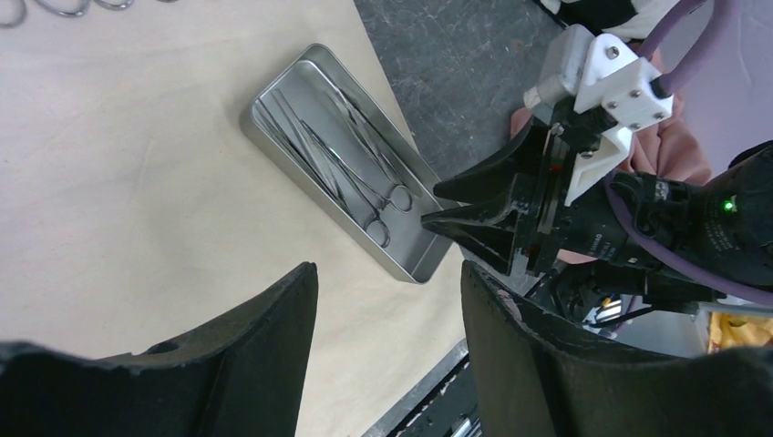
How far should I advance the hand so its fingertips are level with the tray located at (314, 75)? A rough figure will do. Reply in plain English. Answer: The tray located at (314, 75): 8 inches.
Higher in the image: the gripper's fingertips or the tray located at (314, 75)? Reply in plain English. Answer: In the image, the tray located at (314, 75) appears higher than the gripper's fingertips.
